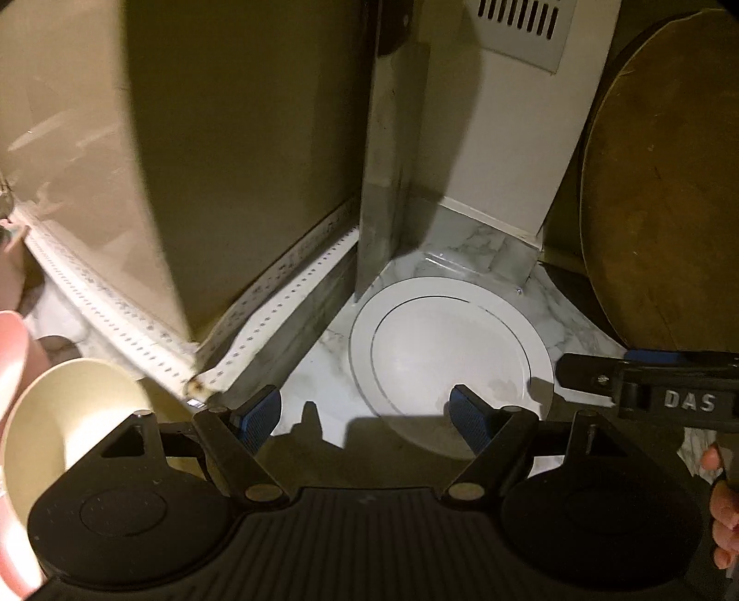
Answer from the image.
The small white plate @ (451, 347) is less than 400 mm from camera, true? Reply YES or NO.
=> YES
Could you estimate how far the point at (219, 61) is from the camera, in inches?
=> approx. 3.4 in
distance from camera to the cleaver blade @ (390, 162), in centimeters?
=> approx. 23.0 cm
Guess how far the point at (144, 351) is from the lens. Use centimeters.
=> approx. 15.7 cm
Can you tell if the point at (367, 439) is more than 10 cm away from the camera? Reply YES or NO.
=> YES
